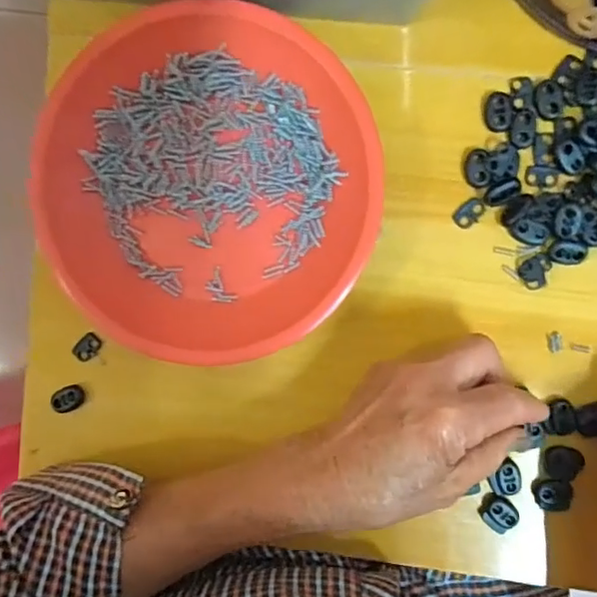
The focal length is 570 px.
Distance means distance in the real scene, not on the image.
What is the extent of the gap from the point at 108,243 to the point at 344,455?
0.615 feet

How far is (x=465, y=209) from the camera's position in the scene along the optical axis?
332mm

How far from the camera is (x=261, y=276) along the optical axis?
342mm

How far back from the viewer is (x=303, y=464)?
0.934ft

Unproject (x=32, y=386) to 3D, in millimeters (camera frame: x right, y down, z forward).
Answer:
(-166, 56, 354)

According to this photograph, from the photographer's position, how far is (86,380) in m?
0.352

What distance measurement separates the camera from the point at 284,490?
28.1 cm

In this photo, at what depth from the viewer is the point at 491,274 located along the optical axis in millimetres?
332

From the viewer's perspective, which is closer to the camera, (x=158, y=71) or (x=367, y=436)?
(x=367, y=436)

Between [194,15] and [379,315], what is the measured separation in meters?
0.199

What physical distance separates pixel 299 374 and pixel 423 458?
0.342 ft

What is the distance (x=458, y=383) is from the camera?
0.281 m

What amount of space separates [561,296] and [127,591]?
293 mm

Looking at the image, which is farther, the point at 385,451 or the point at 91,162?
the point at 91,162

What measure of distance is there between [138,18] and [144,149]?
69 millimetres

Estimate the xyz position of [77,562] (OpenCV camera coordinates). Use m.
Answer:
(-0.115, 0.138, 0.290)

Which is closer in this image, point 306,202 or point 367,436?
point 367,436

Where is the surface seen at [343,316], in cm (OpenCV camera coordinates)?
(2.8, 1.1, 34.3)

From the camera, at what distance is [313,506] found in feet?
0.901

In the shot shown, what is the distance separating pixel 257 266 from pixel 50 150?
0.439 ft

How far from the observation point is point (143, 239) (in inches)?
13.59
